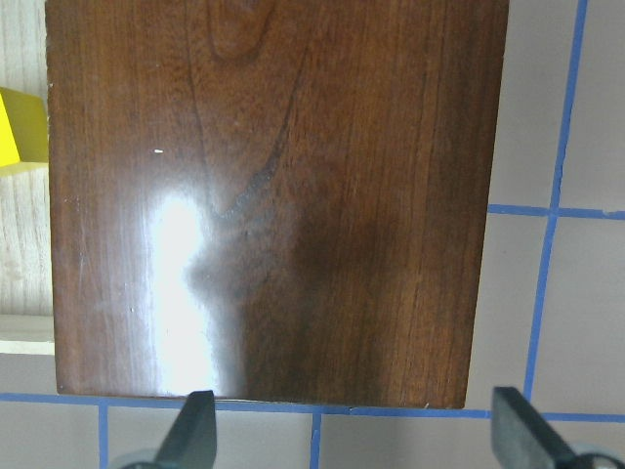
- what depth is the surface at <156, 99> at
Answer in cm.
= 25.8
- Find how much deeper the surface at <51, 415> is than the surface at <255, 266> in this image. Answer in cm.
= 23.2
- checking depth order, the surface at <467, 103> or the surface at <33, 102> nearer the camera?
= surface at <467, 103>
